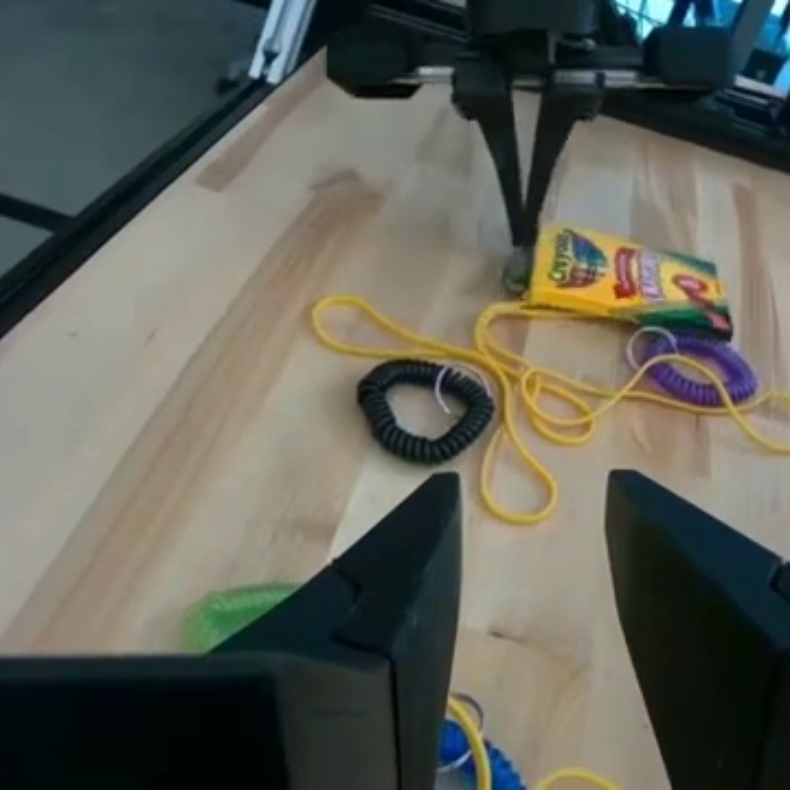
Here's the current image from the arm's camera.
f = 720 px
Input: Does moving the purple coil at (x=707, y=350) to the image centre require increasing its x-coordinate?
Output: No
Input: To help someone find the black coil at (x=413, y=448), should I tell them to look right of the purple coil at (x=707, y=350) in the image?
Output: No
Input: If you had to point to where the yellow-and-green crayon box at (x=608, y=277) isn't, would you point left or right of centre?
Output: Left
